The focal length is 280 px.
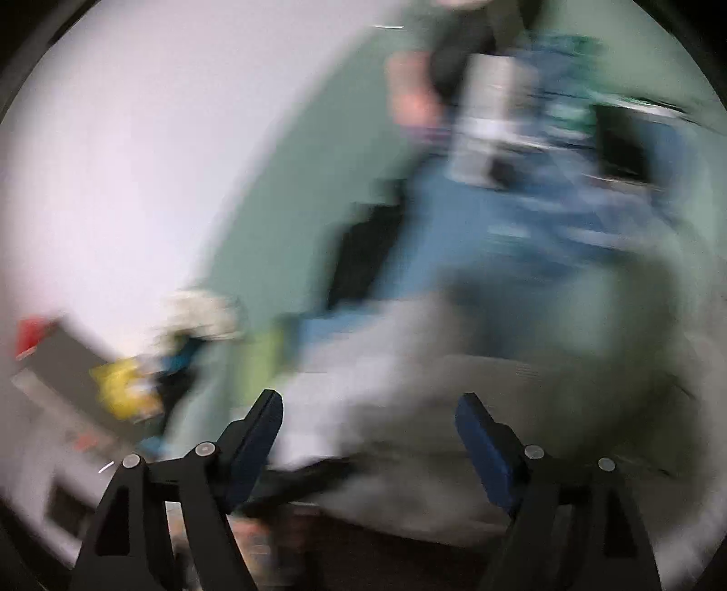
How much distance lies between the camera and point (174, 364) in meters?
0.844

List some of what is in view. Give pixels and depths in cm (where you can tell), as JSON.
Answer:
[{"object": "sweater", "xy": [433, 402]}, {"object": "folded green garment", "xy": [258, 358], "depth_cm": 79.2}]

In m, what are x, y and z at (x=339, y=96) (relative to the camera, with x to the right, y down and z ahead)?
(-0.064, -0.591, 0.582)

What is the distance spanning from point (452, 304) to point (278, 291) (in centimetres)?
68.9

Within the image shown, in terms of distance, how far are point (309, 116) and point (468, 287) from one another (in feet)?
2.146

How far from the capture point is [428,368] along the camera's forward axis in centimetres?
30.7

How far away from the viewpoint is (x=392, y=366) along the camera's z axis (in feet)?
1.174

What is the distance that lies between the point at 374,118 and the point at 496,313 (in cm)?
64.5

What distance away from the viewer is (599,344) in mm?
164

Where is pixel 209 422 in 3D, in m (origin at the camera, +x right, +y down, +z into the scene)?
(-0.471, 0.324, 0.720)

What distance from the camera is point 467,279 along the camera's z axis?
1.049 feet

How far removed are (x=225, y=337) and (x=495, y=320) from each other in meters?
0.938

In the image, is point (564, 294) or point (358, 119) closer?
point (564, 294)

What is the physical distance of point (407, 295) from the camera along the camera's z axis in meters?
0.405

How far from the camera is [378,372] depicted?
374 millimetres

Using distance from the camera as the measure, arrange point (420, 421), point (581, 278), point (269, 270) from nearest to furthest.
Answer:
point (581, 278), point (420, 421), point (269, 270)

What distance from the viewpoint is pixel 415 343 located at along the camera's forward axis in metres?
0.343

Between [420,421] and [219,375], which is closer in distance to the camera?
[420,421]
